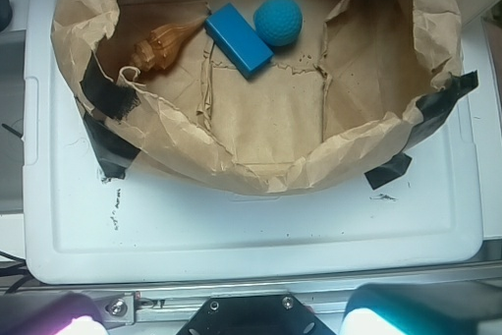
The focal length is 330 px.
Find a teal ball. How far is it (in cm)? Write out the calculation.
Location: (277, 21)
Endpoints: (253, 22), (302, 22)
Size in pixels = 302 - 253 = 49 px
Actual size ~ 4.0 cm
Distance from the camera = focal length * actual size / size in pixels = 330 * 4.0 / 49 = 26.9 cm
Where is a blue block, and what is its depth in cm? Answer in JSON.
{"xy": [238, 39], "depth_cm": 27.4}
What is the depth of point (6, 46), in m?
0.315
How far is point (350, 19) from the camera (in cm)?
28.1
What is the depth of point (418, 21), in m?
0.191
